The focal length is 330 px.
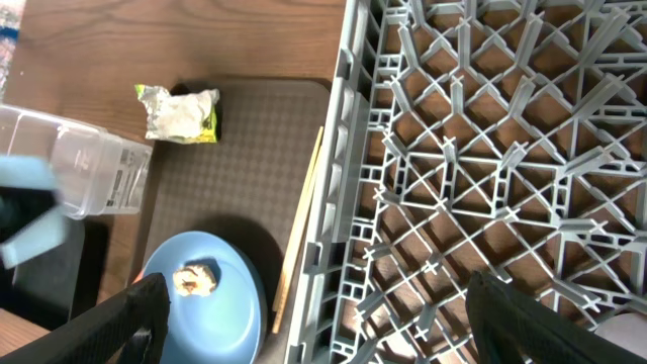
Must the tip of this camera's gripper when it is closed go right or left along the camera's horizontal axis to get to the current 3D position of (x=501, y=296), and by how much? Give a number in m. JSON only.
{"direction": "right", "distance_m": 0.045}

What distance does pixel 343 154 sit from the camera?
34.1 cm

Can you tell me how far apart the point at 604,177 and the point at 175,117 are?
0.518 meters

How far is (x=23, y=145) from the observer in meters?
0.607

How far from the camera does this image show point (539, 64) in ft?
1.079

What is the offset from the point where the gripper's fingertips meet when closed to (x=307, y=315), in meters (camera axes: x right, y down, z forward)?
(-0.012, 0.098, 0.227)

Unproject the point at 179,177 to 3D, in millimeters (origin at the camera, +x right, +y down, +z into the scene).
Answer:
(-218, -5, 507)

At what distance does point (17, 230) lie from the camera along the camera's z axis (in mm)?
282

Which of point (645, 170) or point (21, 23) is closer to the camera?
point (645, 170)

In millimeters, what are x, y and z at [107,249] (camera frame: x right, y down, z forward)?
(-358, 116, 548)

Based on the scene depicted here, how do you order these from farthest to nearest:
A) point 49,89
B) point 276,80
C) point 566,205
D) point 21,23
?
1. point 21,23
2. point 49,89
3. point 276,80
4. point 566,205

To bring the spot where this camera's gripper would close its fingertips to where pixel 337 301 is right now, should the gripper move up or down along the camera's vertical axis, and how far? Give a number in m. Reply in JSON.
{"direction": "down", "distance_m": 0.101}

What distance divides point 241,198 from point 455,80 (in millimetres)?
308

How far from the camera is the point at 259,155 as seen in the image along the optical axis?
45.4 cm

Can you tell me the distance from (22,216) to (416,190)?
374mm

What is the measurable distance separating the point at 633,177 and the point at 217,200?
1.513 feet

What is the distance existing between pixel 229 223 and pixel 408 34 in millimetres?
324

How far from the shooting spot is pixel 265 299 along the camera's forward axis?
0.407m

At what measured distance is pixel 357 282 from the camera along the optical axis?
1.200ft

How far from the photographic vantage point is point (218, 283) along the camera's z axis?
0.450 metres

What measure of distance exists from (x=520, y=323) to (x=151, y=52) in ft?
2.190

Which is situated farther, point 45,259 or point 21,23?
point 21,23

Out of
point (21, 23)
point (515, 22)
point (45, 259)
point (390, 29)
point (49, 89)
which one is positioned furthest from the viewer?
point (21, 23)

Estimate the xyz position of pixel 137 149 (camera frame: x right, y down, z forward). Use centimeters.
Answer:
(-28.0, -4.8, 50.1)

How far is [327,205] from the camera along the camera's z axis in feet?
1.105

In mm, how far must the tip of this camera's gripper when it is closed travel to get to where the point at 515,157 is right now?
251

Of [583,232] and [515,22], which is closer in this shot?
[583,232]
